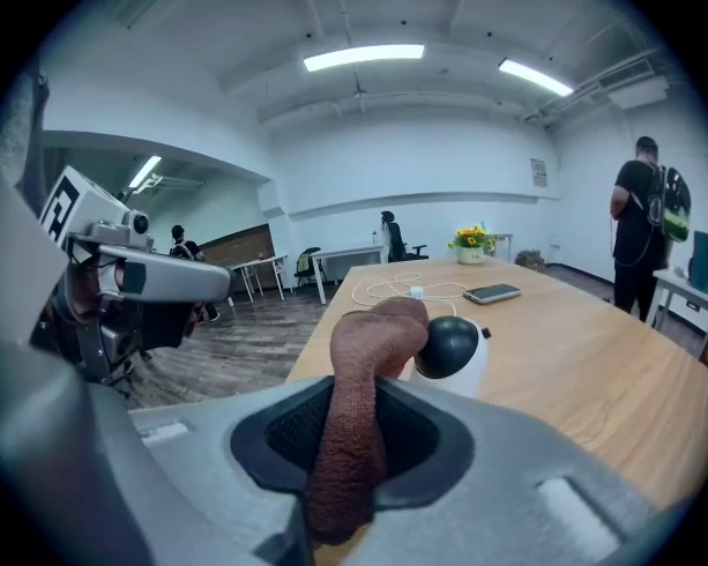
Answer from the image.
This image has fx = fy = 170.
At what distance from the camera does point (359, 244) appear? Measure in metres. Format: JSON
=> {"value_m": 2.70}
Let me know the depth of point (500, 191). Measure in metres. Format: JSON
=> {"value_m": 2.31}
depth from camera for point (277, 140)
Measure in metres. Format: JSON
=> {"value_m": 2.54}
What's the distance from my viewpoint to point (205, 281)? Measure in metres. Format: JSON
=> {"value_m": 0.10}
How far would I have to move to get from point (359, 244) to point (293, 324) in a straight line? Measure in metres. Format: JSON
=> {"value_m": 1.53}
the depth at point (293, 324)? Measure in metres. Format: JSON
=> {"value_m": 2.00}
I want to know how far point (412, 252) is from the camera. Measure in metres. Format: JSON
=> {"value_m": 2.86}
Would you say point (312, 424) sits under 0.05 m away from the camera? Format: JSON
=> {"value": false}
